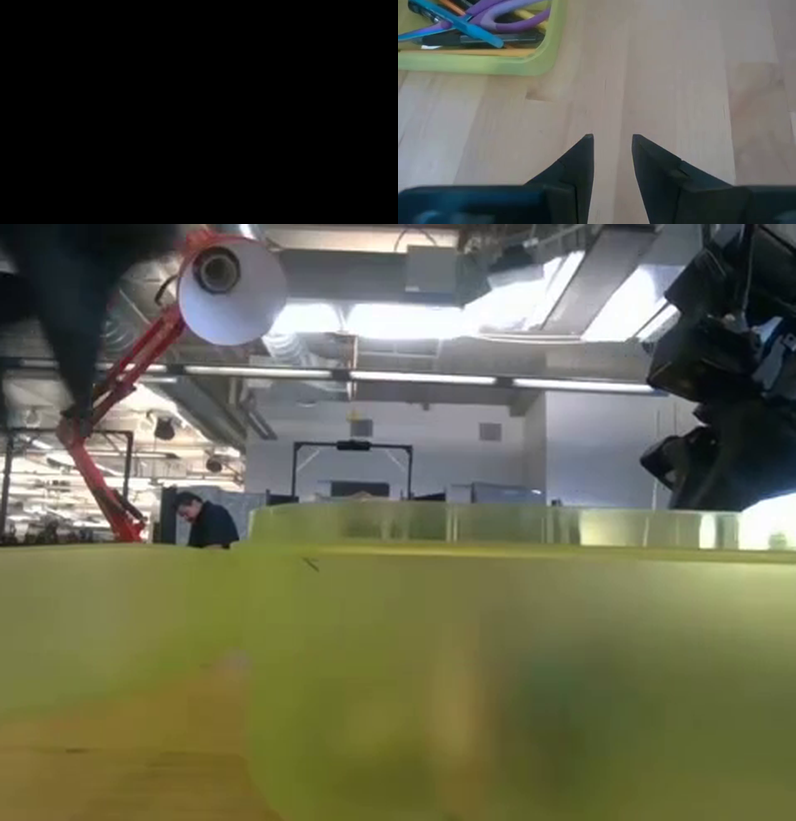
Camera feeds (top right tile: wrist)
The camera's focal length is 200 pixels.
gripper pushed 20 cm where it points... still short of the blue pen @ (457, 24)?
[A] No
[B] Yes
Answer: A
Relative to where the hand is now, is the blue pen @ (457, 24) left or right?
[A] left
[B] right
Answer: A
